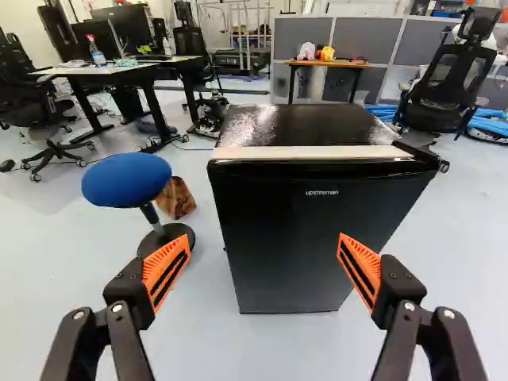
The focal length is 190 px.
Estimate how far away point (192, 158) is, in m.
1.979
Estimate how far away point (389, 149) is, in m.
0.410
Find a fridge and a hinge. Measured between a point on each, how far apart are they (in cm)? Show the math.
Fridge: at (294, 218), depth ≈ 45.1 cm
Hinge: at (435, 160), depth ≈ 37.1 cm
Gap in the image plane ≈ 29.4 cm
Depth gap = 45.1 - 37.1 = 8.0 cm
Straight-line distance = √(gap in the image plane² + depth gap²) = √(29.4² + 8.0²) = 30.5 cm
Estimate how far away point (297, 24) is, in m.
2.422
